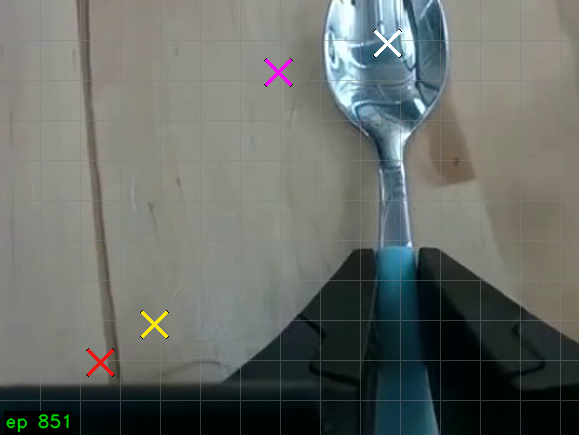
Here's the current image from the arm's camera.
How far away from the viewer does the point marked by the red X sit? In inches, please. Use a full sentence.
The camera is separated from the point marked by the red X by 4.7 inches.
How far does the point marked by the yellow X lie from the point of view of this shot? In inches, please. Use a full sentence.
Seen from the camera, the point marked by the yellow X lies at a depth of 4.7 inches.
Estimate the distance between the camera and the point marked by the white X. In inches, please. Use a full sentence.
The distance between the lens and the point marked by the white X is 4.6 inches.
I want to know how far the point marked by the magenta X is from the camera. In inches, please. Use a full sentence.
The z-distance from the camera to the point marked by the magenta X is 5.2 inches.
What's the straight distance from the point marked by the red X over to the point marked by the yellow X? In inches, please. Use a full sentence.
In the real scene, the point marked by the red X and the point marked by the yellow X are separated by 0.5 inches, point to point.
